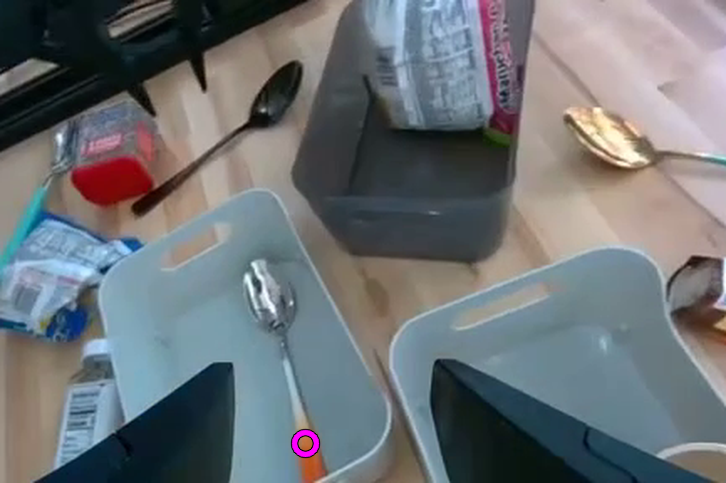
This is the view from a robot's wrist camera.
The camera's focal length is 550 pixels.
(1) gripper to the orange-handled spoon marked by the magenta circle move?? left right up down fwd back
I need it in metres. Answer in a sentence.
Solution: It needs 0.002 meters left, 0.154 meters down and 0.202 meters forward.
